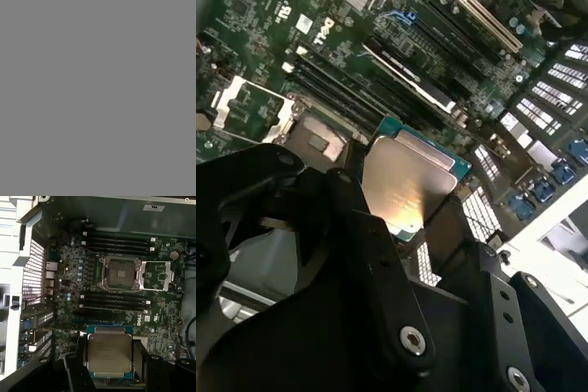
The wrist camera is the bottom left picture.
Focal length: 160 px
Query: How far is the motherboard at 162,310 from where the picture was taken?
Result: 36.7cm
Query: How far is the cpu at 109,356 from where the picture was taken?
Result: 15.5cm
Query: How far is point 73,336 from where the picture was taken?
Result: 36.6cm
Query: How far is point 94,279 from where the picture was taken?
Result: 36.3cm
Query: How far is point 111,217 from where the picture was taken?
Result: 29.6cm
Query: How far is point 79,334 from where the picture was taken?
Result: 36.5cm
